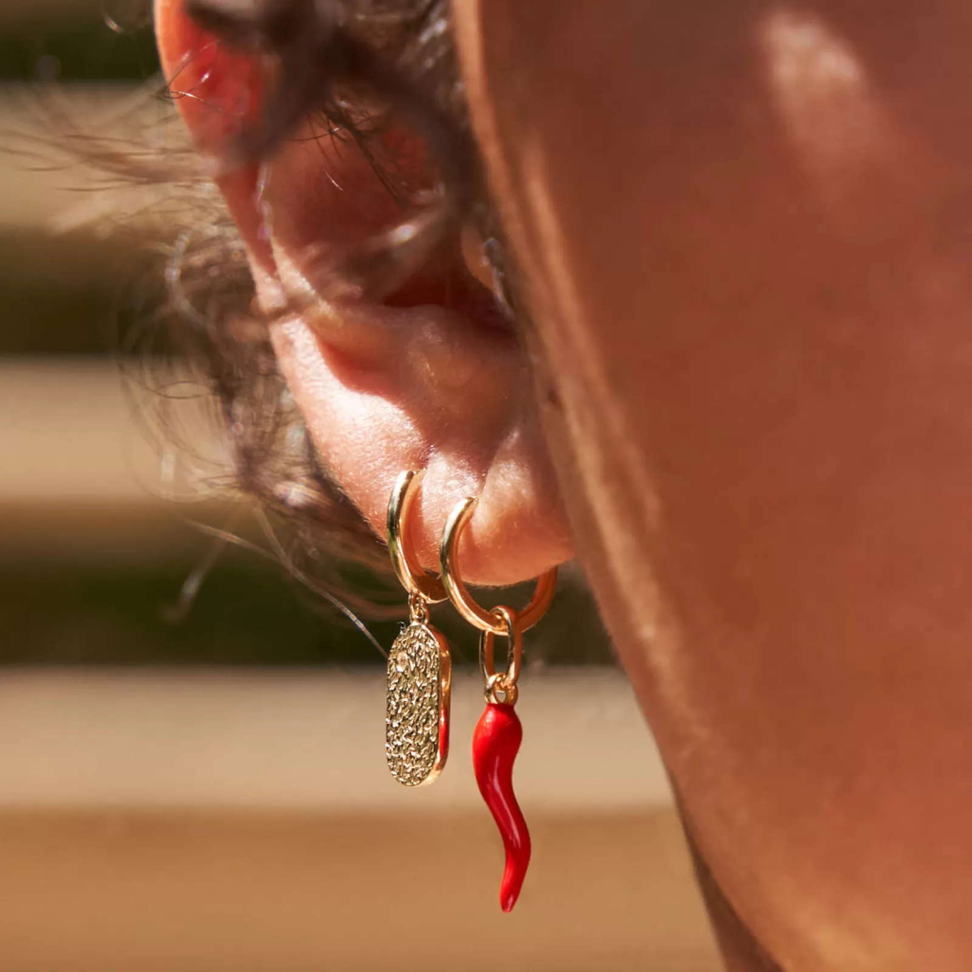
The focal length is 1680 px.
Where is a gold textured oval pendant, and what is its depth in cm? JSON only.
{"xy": [418, 705], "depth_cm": 16.5}
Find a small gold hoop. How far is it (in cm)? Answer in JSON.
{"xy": [464, 593], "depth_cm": 15.6}
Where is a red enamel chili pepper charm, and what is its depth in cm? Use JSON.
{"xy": [500, 791], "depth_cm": 15.9}
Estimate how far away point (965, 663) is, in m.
0.119
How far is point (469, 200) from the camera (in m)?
0.141
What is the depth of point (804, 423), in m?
0.121
